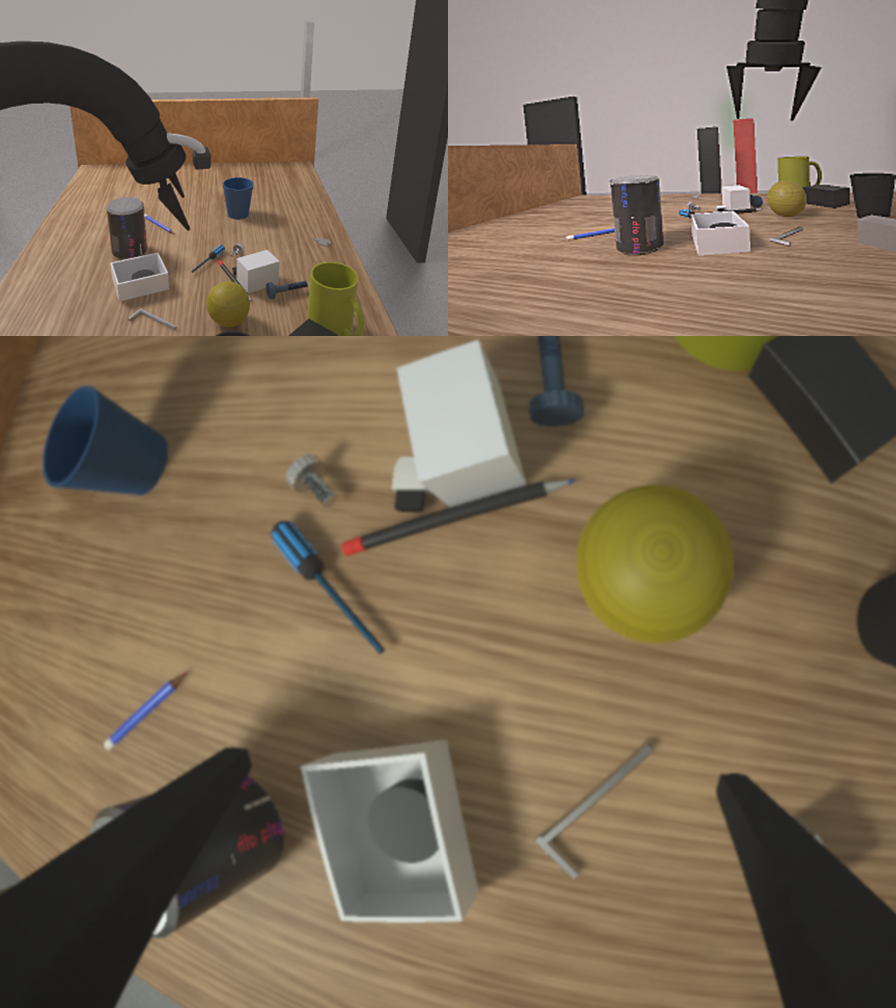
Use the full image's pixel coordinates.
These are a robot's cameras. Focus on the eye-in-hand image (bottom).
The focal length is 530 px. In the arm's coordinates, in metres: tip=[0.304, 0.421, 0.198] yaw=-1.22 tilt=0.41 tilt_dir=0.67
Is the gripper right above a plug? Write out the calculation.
Plug: pixel (407, 485)
Going straight down, the gripper lands at: (565, 686)
Error right in the image ≈ -0.088 m
Error up in the image ≈ 0.103 m
Image right, in the arm's axes = (cos(yaw), sin(yaw)) = (cos(-1.22), sin(-1.22)) = (0.344, -0.939)
Image up, in the arm's axes = (-sin(yaw), cos(yaw)) = (0.939, 0.344)
Move = error right · image right + error up · image up = -0.088 · (0.344, -0.939) + 0.103 · (0.939, 0.344) = (0.066, 0.118) m
Goal = tip + move = (0.304, 0.421) + (0.066, 0.118) = (0.370, 0.539) m
Distance to move = √(0.066² + 0.118²) = 0.135 m
Lined up (within 0.02 m)? 0.135 ≥ 0.02, so no
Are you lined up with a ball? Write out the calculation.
Ball: pixel (654, 564)
Going straight down, the gripper lands at: (565, 686)
Error right in the image ≈ 0.039 m
Error up in the image ≈ 0.054 m
Image right, in the arm's axes = (cos(yaw), sin(yaw)) = (cos(-1.22), sin(-1.22)) = (0.344, -0.939)
Image up, in the arm's axes = (-sin(yaw), cos(yaw)) = (0.939, 0.344)
Move = error right · image right + error up · image up = 0.039 · (0.344, -0.939) + 0.054 · (0.939, 0.344) = (0.064, -0.018) m
Goal = tip + move = (0.304, 0.421) + (0.064, -0.018) = (0.368, 0.403) m
Distance to move = √(0.064² + (-0.018)²) = 0.066 m
Lined up (within 0.02 m)? 0.066 ≥ 0.02, so no
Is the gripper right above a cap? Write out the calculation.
Cap: pixel (404, 822)
Going straight down, the gripper lands at: (565, 686)
Error right in the image ≈ -0.080 m
Error up in the image ≈ -0.076 m
Image right, in the arm's axes = (cos(yaw), sin(yaw)) = (cos(-1.22), sin(-1.22)) = (0.344, -0.939)
Image up, in the arm's axes = (-sin(yaw), cos(yaw)) = (0.939, 0.344)
Move = error right · image right + error up · image up = -0.080 · (0.344, -0.939) + (-0.076) · (0.939, 0.344) = (-0.099, 0.049) m
Goal = tip + move = (0.304, 0.421) + (-0.099, 0.049) = (0.205, 0.470) m
Distance to move = √((-0.099)² + 0.049²) = 0.110 m
Lined up (within 0.02 m)? 0.110 ≥ 0.02, so no
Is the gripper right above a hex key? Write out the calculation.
Hex key: pixel (586, 806)
Going straight down, the gripper lands at: (565, 686)
Error right in the image ≈ 0.015 m
Error up in the image ≈ -0.062 m
Image right, in the arm's axes = (cos(yaw), sin(yaw)) = (cos(-1.22), sin(-1.22)) = (0.344, -0.939)
Image up, in the arm's axes = (-sin(yaw), cos(yaw)) = (0.939, 0.344)
Move = error right · image right + error up · image up = 0.015 · (0.344, -0.939) + (-0.062) · (0.939, 0.344) = (-0.053, -0.035) m
Goal = tip + move = (0.304, 0.421) + (-0.053, -0.035) = (0.251, 0.386) m
Distance to move = √((-0.053)² + (-0.035)²) = 0.064 m
Lined up (within 0.02 m)? 0.064 ≥ 0.02, so no
